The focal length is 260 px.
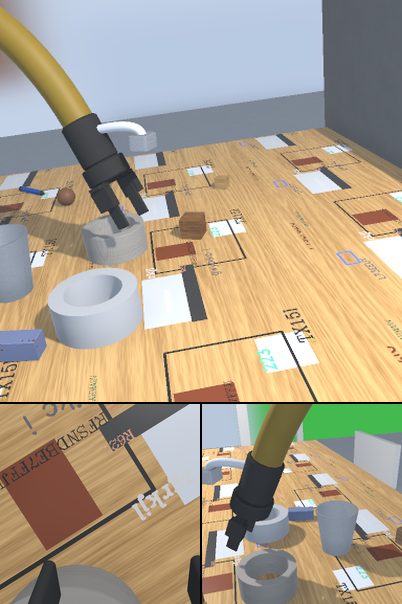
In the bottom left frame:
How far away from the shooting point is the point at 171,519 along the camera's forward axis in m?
0.183

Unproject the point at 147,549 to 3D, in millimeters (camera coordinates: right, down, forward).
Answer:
(35, 33, 184)

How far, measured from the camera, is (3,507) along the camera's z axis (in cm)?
18.6

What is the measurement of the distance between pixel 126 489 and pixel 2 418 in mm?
101

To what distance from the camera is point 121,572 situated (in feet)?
0.607

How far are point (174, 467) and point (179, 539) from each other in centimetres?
5.3

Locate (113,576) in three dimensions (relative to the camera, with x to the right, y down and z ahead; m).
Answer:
(0.010, 0.051, 0.179)

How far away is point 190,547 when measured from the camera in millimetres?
183

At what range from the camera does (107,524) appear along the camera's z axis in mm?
185

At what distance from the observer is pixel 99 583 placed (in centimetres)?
15.3

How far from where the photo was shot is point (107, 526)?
185mm

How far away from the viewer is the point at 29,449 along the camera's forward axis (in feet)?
0.607

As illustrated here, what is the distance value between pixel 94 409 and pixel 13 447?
63 millimetres

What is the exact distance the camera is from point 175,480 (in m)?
0.183

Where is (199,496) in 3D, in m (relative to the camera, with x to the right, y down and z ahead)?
(0.073, -0.005, 0.183)
